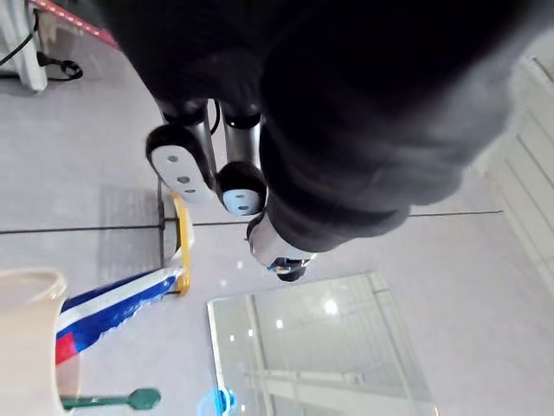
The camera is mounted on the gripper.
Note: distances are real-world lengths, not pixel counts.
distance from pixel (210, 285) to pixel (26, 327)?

50.8 centimetres

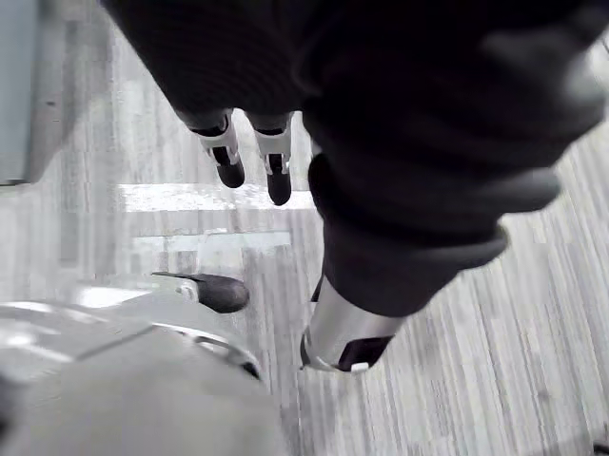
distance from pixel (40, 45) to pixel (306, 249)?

64.9 centimetres

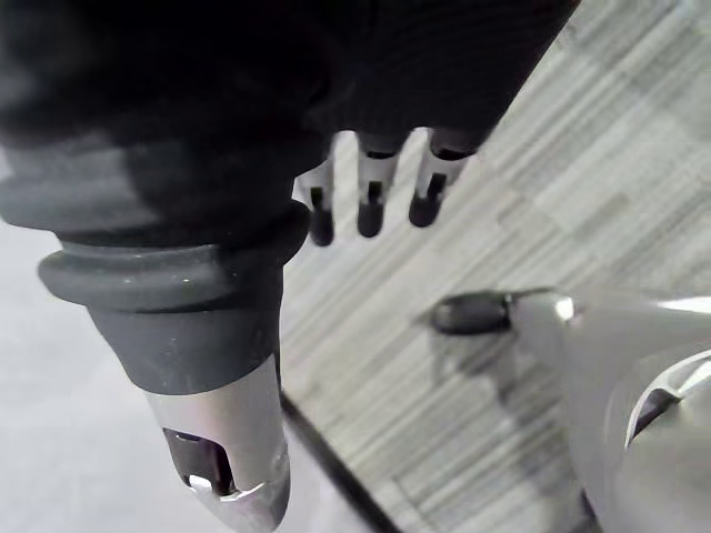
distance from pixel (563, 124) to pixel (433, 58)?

57.0 centimetres

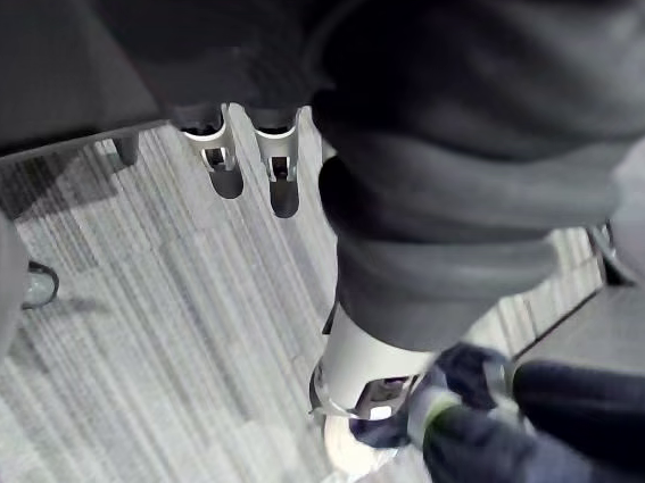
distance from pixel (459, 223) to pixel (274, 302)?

61.6 centimetres

